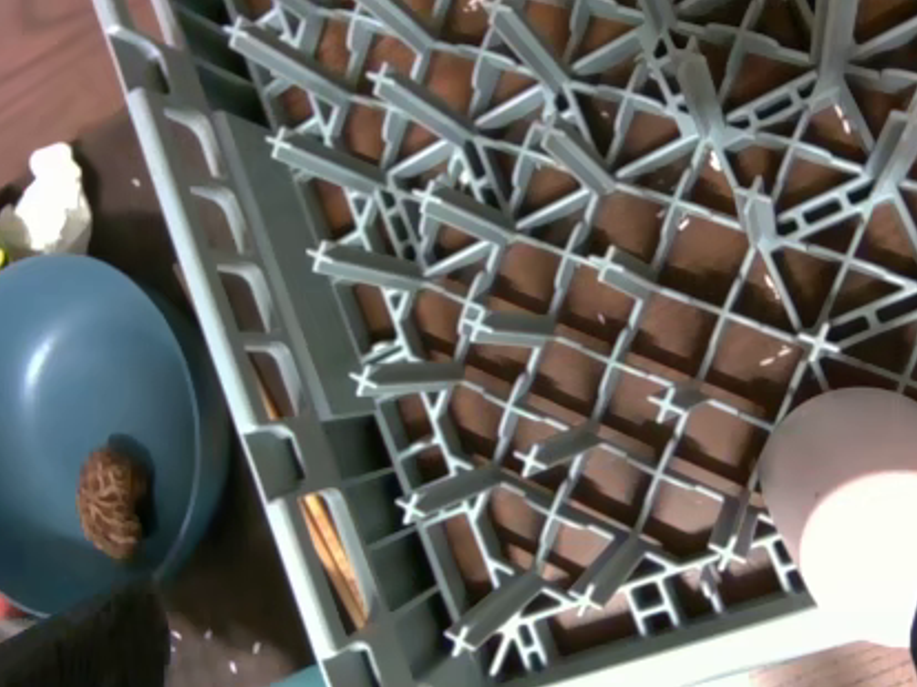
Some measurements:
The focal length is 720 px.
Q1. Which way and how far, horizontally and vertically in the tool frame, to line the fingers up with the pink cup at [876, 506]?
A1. Right: 9.6 cm, down: 5.3 cm.

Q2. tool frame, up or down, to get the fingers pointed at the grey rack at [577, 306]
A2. Down.

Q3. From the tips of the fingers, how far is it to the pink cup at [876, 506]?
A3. 15.1 cm.

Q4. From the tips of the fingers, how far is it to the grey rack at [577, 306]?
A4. 25.5 cm.

